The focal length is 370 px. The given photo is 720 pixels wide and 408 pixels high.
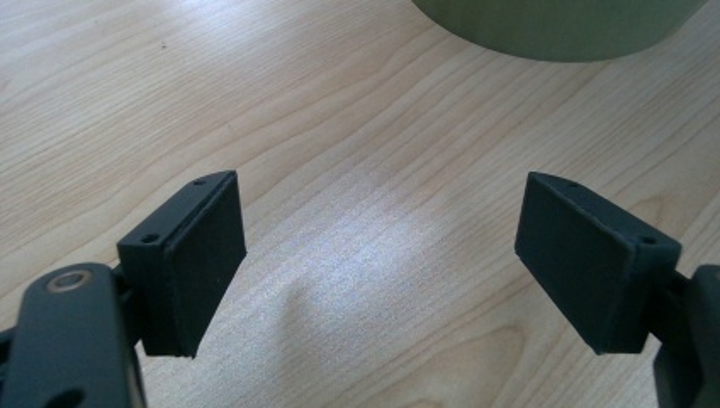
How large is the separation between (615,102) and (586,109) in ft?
0.047

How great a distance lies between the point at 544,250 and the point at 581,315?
0.018 m

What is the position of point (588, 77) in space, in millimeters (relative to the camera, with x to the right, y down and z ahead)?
(107, -59, 172)

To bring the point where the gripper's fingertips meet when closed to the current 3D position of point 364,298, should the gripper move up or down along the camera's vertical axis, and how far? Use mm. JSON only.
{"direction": "down", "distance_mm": 38}

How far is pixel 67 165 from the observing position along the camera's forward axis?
0.161 metres

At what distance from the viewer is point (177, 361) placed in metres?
0.123

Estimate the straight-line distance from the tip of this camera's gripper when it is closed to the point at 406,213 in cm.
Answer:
4.0

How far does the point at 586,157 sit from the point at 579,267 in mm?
90

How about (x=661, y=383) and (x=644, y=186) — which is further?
(x=644, y=186)

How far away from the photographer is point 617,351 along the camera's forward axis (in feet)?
0.250

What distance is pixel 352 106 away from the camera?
0.555 feet

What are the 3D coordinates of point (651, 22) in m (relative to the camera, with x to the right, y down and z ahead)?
(0.128, -0.079, 0.160)

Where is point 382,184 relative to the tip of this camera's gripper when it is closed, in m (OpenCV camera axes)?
(0.005, -0.003, 0.043)

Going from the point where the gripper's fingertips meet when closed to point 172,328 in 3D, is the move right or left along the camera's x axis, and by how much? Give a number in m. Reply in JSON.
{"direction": "left", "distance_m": 0.042}

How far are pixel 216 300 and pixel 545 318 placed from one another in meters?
0.105

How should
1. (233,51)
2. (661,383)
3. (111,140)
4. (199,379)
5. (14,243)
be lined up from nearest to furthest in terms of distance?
1. (661,383)
2. (199,379)
3. (14,243)
4. (111,140)
5. (233,51)

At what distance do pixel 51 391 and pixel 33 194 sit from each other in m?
0.150

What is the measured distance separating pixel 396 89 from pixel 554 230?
0.349 ft

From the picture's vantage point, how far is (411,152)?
0.157 m

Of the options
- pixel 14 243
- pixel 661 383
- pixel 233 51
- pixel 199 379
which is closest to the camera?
pixel 661 383

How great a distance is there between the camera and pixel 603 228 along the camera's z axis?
0.075 metres

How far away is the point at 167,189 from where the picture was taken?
0.503 ft

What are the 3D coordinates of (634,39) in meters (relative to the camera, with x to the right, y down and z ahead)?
(0.125, -0.075, 0.167)

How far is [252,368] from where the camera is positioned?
0.397 ft

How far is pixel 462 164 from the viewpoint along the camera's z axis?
0.503 feet

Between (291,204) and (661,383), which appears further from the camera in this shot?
(291,204)

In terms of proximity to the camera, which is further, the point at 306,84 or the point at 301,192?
the point at 306,84
